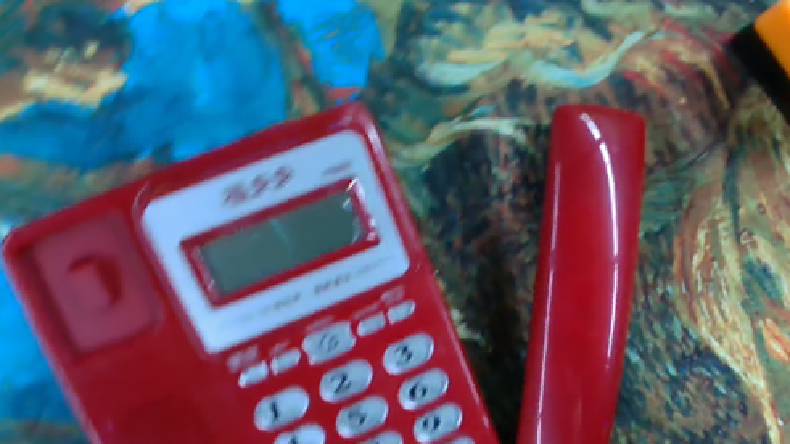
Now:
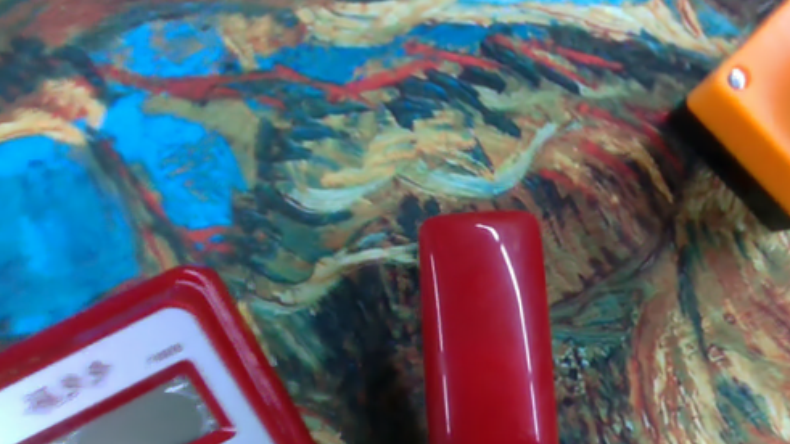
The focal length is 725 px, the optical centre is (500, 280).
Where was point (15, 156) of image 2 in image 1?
[195, 6]
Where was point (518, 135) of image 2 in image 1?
[610, 39]
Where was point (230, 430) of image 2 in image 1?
[375, 240]
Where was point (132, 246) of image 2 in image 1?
[283, 95]
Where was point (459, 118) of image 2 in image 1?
[563, 19]
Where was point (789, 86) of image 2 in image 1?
out of view
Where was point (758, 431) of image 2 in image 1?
[772, 304]
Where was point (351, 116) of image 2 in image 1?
[476, 6]
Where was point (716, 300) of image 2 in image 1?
[753, 192]
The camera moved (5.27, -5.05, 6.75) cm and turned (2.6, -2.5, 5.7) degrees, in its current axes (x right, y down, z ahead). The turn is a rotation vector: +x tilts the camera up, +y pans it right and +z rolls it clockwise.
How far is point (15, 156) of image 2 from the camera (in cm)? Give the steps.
Match in image 1: (195, 6)
Lens distortion: small
Corrected for the turn = (195, 6) rotated by (-2.6, 2.5, -5.7) degrees = (213, 76)
Shift in x = 213 - 15 = 198 px
Pixels from centre = 213 - 500 = -287 px
Depth = (focal length · move right - pixels from centre · move ahead) / shift = (725 · 5.27 - (-287) · 6.75) / 198 = (3820.75 - (-1937.25)) / 198 = 5758 / 198 = 29.1 cm
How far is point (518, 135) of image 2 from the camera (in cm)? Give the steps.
Match in image 1: (610, 39)
Lens distortion: small
Corrected for the turn = (610, 39) rotated by (-2.6, 2.5, -5.7) degrees = (618, 62)
Shift in x = 618 - 518 = 100 px
Pixels from centre = 618 - 500 = 118 px
Depth = (focal length · move right - pixels from centre · move ahead) / shift = (725 · 5.27 - 118 · 6.75) / 100 = (3820.75 - 796.5) / 100 = 3024.25 / 100 = 30.2 cm
